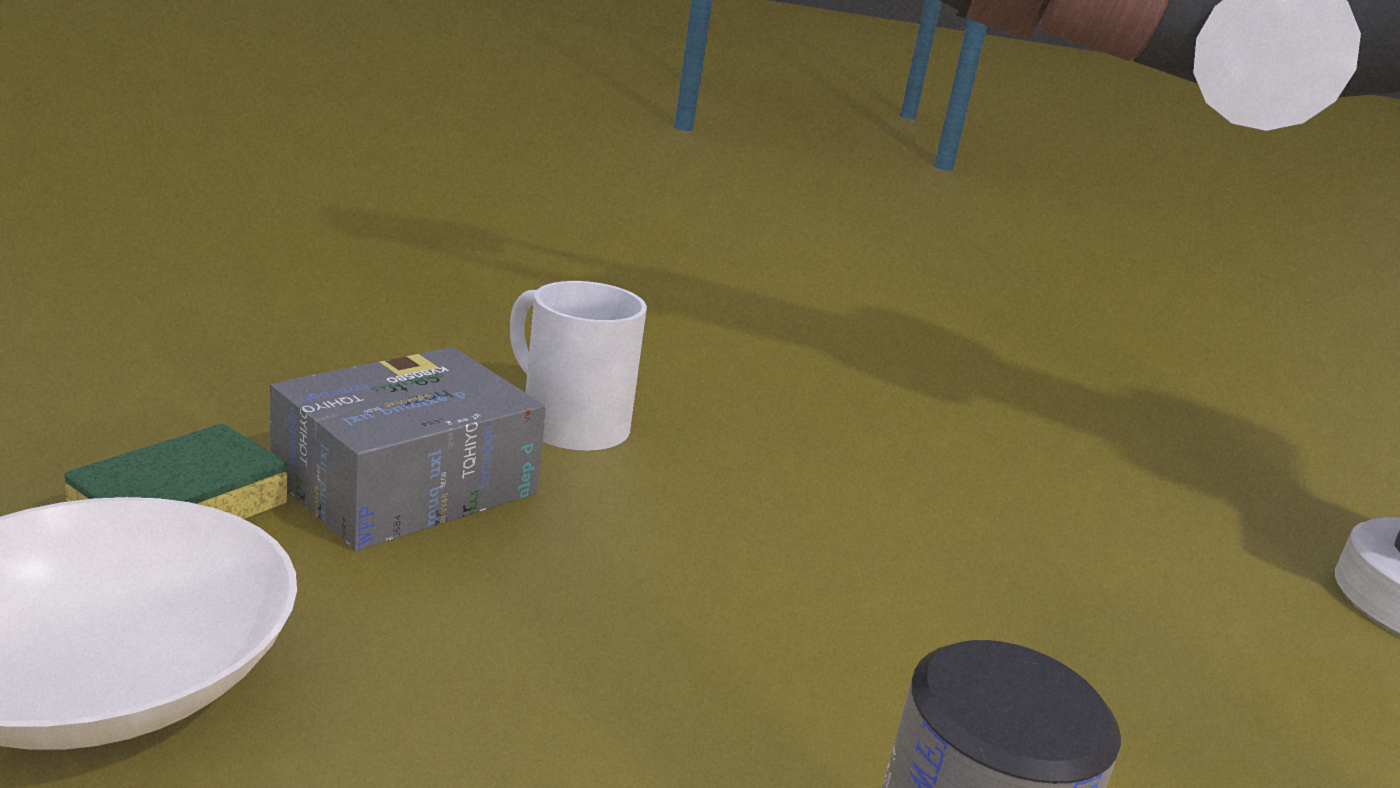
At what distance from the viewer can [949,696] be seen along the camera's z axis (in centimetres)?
36.4

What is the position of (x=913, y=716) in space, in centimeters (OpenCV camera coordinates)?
(6.7, 10.1, 36.6)

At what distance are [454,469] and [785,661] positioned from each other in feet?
0.668

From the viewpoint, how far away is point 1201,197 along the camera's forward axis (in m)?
1.770

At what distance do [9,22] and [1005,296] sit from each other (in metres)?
1.449

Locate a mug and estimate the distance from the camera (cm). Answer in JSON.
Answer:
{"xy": [581, 360], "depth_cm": 71.2}

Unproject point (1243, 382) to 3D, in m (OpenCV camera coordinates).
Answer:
(0.482, -0.010, 1.036)

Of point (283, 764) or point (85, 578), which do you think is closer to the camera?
point (283, 764)

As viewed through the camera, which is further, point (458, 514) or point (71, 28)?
point (71, 28)

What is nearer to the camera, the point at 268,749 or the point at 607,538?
the point at 268,749

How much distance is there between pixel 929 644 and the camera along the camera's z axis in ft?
1.970

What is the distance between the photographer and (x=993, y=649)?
0.390 m

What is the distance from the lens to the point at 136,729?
42.9cm

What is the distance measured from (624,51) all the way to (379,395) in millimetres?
1741

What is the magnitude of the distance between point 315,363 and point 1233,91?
600 mm

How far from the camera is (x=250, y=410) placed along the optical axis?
0.723 m

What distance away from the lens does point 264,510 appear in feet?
2.033

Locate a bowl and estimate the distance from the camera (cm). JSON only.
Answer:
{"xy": [129, 616], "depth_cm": 52.3}

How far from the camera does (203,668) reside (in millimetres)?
498
